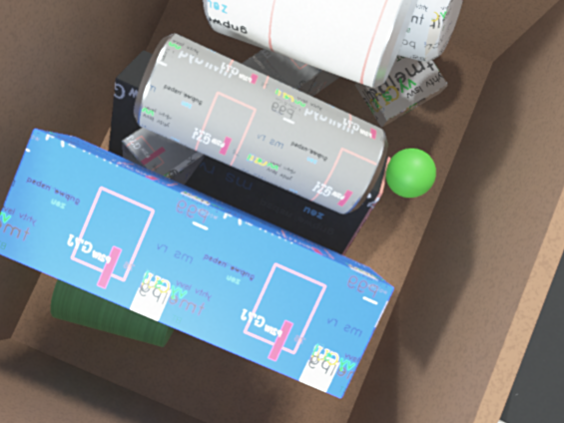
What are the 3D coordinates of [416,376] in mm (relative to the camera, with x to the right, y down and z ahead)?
(84, 103, 353)

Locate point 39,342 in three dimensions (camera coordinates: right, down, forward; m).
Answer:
(-0.198, 0.107, 0.457)

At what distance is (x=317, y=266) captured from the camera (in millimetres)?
302

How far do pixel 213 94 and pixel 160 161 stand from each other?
8.6cm

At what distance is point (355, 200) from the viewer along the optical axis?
0.315m

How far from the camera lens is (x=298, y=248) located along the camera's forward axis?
11.85 inches

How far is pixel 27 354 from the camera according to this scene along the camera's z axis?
1.410ft

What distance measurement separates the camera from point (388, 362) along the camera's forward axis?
1.387 ft

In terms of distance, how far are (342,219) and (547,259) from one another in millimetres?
142

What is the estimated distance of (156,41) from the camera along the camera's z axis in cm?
49.8

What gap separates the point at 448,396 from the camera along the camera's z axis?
0.295 meters

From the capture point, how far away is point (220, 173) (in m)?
0.386

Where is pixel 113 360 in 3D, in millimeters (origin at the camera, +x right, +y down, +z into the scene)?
(-138, 122, 459)

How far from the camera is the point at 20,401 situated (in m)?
0.325
